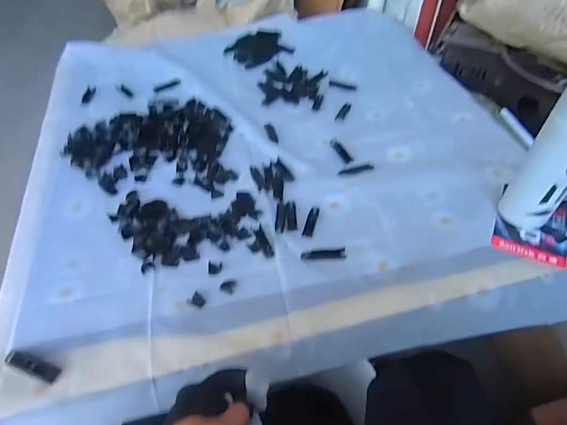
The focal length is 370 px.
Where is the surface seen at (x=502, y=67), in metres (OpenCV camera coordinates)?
(0.522, -0.341, 0.902)

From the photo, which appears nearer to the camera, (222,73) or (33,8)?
(222,73)

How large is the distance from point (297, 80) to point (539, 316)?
2.166 feet

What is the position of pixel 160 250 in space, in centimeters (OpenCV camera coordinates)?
(-18.5, 6.0, 55.8)

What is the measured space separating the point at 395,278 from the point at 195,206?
337mm

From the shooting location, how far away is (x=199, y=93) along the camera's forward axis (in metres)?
0.847

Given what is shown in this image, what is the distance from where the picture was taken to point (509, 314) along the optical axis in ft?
1.597

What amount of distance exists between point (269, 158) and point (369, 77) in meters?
0.343

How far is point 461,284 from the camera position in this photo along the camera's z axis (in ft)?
1.637

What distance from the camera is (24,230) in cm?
60.0

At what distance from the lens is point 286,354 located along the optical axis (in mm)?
451

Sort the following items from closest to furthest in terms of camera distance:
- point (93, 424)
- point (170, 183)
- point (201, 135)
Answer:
1. point (93, 424)
2. point (170, 183)
3. point (201, 135)

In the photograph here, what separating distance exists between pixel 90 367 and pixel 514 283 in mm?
572

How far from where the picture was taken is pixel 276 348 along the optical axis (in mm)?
448

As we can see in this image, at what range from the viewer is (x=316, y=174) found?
0.651 meters

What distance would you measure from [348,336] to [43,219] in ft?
1.704

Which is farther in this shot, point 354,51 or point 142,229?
point 354,51

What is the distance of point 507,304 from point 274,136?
48.6 centimetres

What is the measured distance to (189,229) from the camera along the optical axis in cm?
58.0

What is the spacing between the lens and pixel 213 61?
94.7 centimetres

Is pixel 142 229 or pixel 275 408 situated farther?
pixel 275 408

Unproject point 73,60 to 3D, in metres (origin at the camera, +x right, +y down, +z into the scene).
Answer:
(-0.502, -0.358, 0.928)

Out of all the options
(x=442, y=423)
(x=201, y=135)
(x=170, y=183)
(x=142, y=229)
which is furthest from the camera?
(x=201, y=135)
